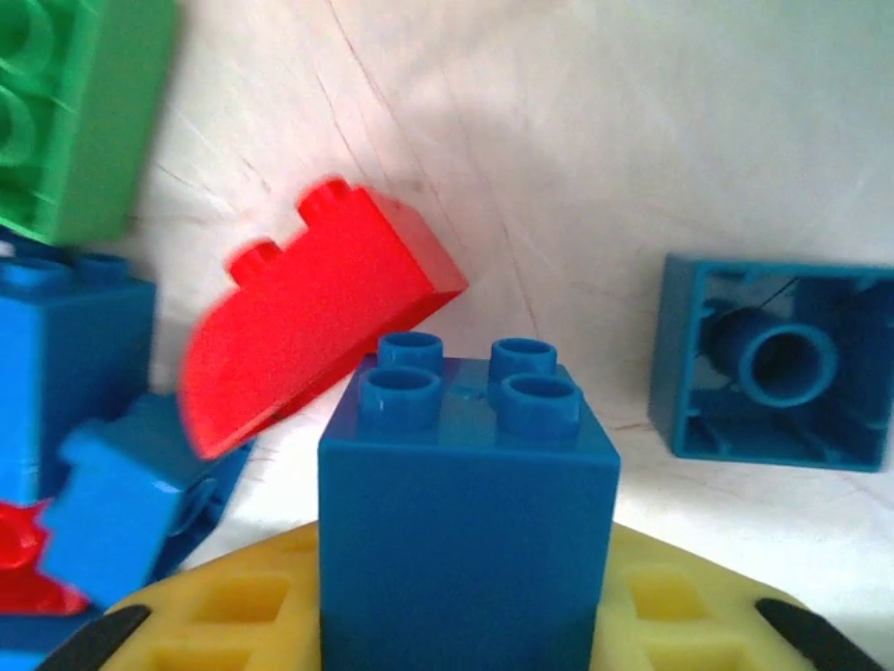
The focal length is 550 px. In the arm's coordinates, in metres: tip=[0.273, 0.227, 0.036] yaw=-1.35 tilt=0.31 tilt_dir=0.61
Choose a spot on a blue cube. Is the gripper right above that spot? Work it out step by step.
Blue cube: pixel (467, 477)
Going straight down, the gripper lands at: (463, 478)
Error right in the picture ≈ 0.006 m
Error up in the picture ≈ 0.028 m
Picture right, in the arm's axes = (cos(yaw), sin(yaw)) = (cos(-1.35), sin(-1.35)) = (0.219, -0.976)
Picture up, in the arm's axes = (-sin(yaw), cos(yaw)) = (0.976, 0.219)
Move = error right × picture right + error up × picture up = 0.006 × (0.219, -0.976) + 0.028 × (0.976, 0.219) = (0.029, 0.000) m
Goal = tip + move = (0.273, 0.227) + (0.029, 0.000) = (0.302, 0.227) m
Length of the move = √(0.029² + 0.000²) = 0.029 m
Lined up (within 0.02 m)? 0.029 ≥ 0.02, so no
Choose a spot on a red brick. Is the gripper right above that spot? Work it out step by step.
Red brick: pixel (321, 315)
Going straight down, the gripper lands at: (463, 478)
Error right in the picture ≈ -0.017 m
Error up in the picture ≈ 0.041 m
Picture right, in the arm's axes = (cos(yaw), sin(yaw)) = (cos(-1.35), sin(-1.35)) = (0.219, -0.976)
Picture up, in the arm's axes = (-sin(yaw), cos(yaw)) = (0.976, 0.219)
Move = error right × picture right + error up × picture up = -0.017 × (0.219, -0.976) + 0.041 × (0.976, 0.219) = (0.036, 0.026) m
Goal = tip + move = (0.273, 0.227) + (0.036, 0.026) = (0.309, 0.253) m
Length of the move = √(0.036² + 0.026²) = 0.044 m
Lined up (within 0.02 m)? 0.044 ≥ 0.02, so no
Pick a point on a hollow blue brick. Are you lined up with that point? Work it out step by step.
Hollow blue brick: pixel (777, 364)
Going straight down, the gripper lands at: (463, 478)
Error right in the picture ≈ 0.056 m
Error up in the picture ≈ 0.029 m
Picture right, in the arm's axes = (cos(yaw), sin(yaw)) = (cos(-1.35), sin(-1.35)) = (0.219, -0.976)
Picture up, in the arm's axes = (-sin(yaw), cos(yaw)) = (0.976, 0.219)
Move = error right × picture right + error up × picture up = 0.056 × (0.219, -0.976) + 0.029 × (0.976, 0.219) = (0.041, -0.048) m
Goal = tip + move = (0.273, 0.227) + (0.041, -0.048) = (0.314, 0.179) m
Length of the move = √(0.041² + (-0.048)²) = 0.063 m
Lined up (within 0.02 m)? 0.063 ≥ 0.02, so no
